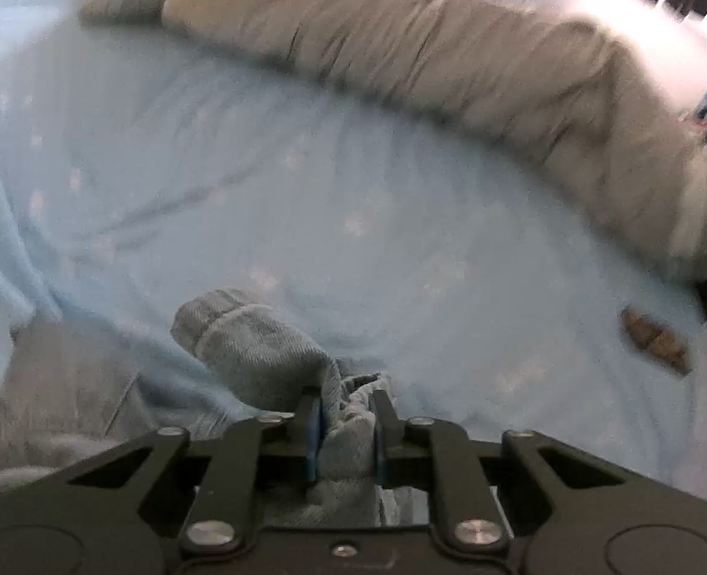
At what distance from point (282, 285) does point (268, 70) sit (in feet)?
1.245

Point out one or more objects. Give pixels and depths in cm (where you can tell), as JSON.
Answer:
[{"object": "grey-blue denim garment", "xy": [249, 345]}, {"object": "bed", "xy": [274, 180], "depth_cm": 46.4}, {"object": "grey duvet", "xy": [456, 52], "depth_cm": 57.0}]

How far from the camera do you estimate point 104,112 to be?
47.9 cm

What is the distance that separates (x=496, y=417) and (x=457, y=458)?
0.302 m

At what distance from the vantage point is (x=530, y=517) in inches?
2.81

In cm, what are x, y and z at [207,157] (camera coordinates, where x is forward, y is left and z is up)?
(46.4, 15.9, 14.3)

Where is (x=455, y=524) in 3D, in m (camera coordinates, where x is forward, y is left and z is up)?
(0.061, -0.016, -0.036)

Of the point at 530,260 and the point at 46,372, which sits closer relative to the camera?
the point at 46,372

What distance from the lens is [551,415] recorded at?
14.43 inches

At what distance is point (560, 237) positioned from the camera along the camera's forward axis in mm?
516

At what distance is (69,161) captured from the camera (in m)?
0.419

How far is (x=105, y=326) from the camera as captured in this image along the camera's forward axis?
32.6 centimetres

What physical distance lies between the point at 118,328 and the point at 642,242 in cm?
67.9

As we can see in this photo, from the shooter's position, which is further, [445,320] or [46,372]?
[445,320]

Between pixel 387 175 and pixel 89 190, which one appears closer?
pixel 89 190

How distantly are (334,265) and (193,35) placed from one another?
20.09 inches

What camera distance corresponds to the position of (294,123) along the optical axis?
20.94 inches

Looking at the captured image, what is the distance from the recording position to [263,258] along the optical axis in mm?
404
